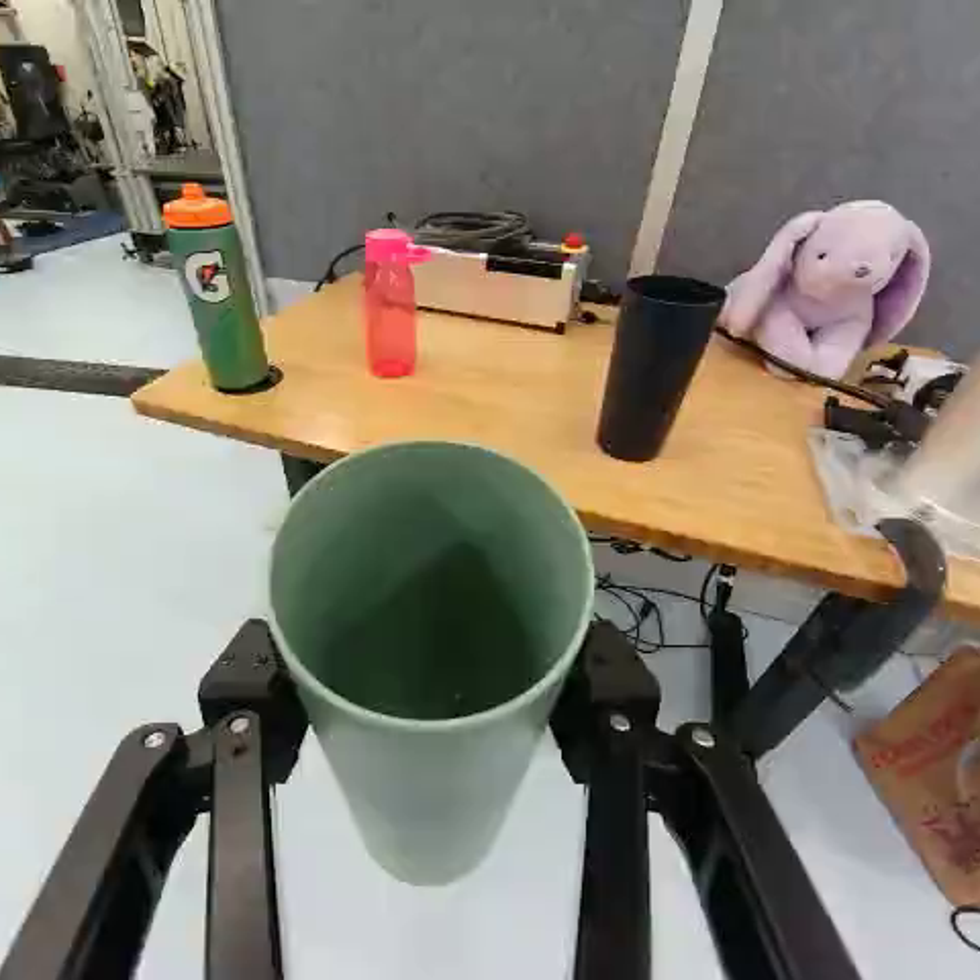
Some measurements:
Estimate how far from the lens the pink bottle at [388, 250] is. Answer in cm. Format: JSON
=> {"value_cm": 53.6}
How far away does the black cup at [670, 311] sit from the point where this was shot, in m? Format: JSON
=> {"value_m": 0.392}
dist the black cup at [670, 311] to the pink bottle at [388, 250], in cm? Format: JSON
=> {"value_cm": 30.9}
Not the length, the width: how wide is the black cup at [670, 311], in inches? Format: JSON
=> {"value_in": 2.8}
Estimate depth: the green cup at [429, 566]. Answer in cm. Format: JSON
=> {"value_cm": 17.1}
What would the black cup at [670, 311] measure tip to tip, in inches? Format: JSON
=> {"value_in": 6.8}
